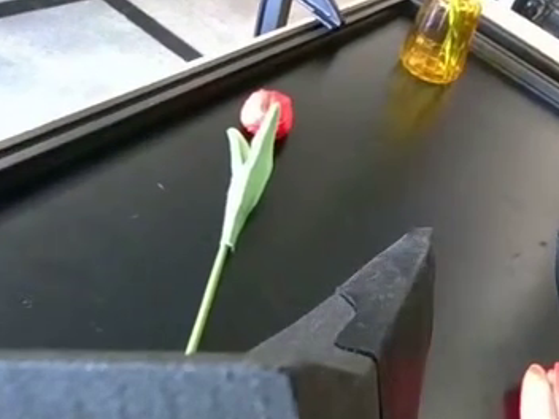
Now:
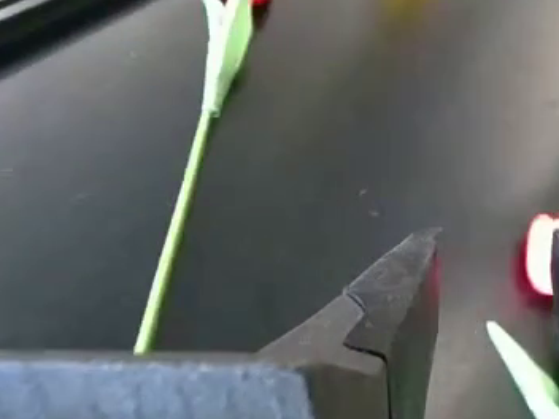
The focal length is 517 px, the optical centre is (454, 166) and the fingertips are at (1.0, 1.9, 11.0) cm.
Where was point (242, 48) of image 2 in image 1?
[261, 185]
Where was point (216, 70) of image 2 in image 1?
[236, 207]
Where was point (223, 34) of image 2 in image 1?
[245, 171]
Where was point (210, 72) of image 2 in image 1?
[230, 208]
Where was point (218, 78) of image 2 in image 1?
[236, 214]
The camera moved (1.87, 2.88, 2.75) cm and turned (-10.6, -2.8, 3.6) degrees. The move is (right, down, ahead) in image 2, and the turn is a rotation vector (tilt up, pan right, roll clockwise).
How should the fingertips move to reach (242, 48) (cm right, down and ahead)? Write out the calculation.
Same point in image 1: (261, 185)
Lens distortion: small
With the camera's turn undone = (261, 185) rotated by (10.6, 2.8, -3.6) degrees = (286, 101)
Parallax in y = 101 − 48 = 53 px
Pixels from centre = 101 − 166 = -65 px
Depth = (focal length × move down − pixels from centre × move ahead) ÷ parallax = (517 × 2.88 − (-65) × 2.75) ÷ 53 = (1488.96 − (-178.75)) ÷ 53 = 1667.71 ÷ 53 = 31.5 cm
Right of the camera = (x − centre x) × depth ÷ focal length = (242 − 454) × 31.5 ÷ 517 = -12.9 cm
Down from the camera = (y − centre y) × depth ÷ focal length = (48 − 166) × 31.5 ÷ 517 = -7.2 cm
From the fingertips = (right, down, depth) − fingertips = (-12.9, -7.2, 31.5) − (1.0, 1.9, 11.0) = (-13.9, -9.1, 20.5) cm
Between the fingers? no
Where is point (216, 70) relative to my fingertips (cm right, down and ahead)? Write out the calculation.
Same point in image 1: (236, 207)
Lens distortion: small
With the camera's turn undone = (236, 207) rotated by (10.6, 2.8, -3.6) degrees = (265, 124)
Parallax in y = 124 − 70 = 54 px
Pixels from centre = 124 − 166 = -42 px
Depth = (focal length × move down − pixels from centre × move ahead) ÷ parallax = (517 × 2.88 − (-42) × 2.75) ÷ 54 = (1488.96 − (-115.5)) ÷ 54 = 1604.46 ÷ 54 = 29.7 cm
Right of the camera = (x − centre x) × depth ÷ focal length = (216 − 454) × 29.7 ÷ 517 = -13.7 cm
Down from the camera = (y − centre y) × depth ÷ focal length = (70 − 166) × 29.7 ÷ 517 = -5.5 cm
From the fingertips = (right, down, depth) − fingertips = (-13.7, -5.5, 29.7) − (1.0, 1.9, 11.0) = (-14.7, -7.4, 18.7) cm
Between the fingers? no
